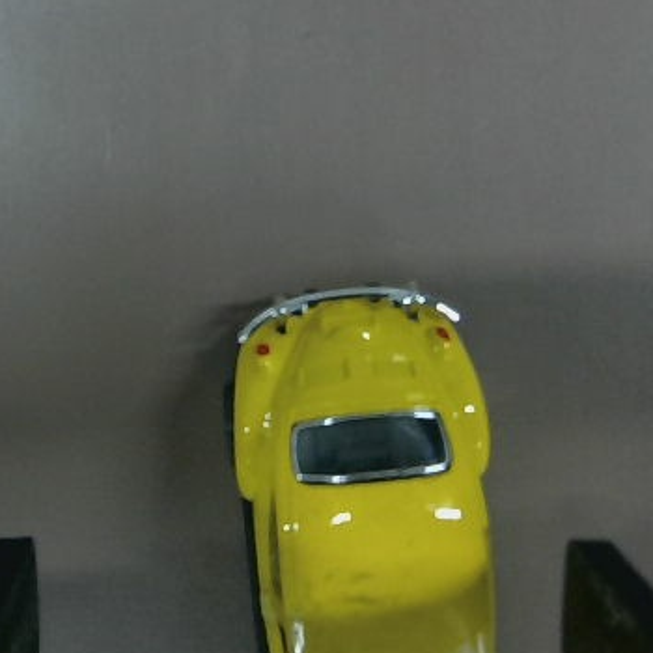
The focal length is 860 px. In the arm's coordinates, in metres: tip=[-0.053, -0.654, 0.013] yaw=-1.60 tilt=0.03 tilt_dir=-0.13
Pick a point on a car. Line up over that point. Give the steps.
Car: pixel (359, 424)
Spot straight below the gripper: (292, 561)
Error right in the image ≈ 0.011 m
Error up in the image ≈ 0.028 m
Image right, in the arm's axes = (cos(yaw), sin(yaw)) = (cos(-1.60), sin(-1.60)) = (-0.029, -1.000)
Image up, in the arm's axes = (-sin(yaw), cos(yaw)) = (1.000, -0.029)
Move = error right × image right + error up × image up = 0.011 × (-0.029, -1.000) + 0.028 × (1.000, -0.029) = (0.028, -0.012) m
New position = tip + move = (-0.053, -0.654) + (0.028, -0.012) = (-0.025, -0.666) m
Distance to move = √(0.028² + (-0.012)²) = 0.030 m
Lined up already (within 0.02 m)? 0.030 ≥ 0.02, so no
